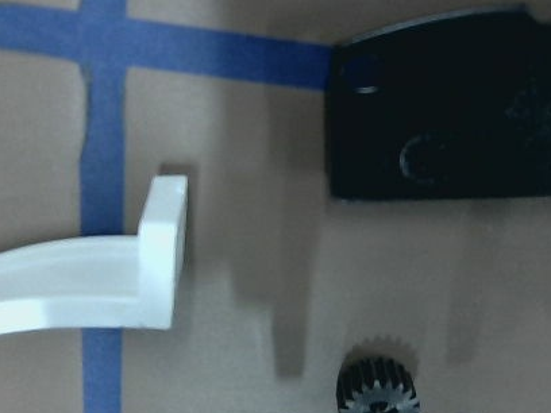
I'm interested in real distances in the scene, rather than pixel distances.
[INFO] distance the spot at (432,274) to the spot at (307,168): 4 cm
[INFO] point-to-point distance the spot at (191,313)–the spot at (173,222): 4 cm
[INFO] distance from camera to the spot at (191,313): 16 cm
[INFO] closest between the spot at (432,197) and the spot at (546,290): The spot at (432,197)
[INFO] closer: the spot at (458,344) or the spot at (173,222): The spot at (173,222)
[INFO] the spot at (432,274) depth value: 16 cm
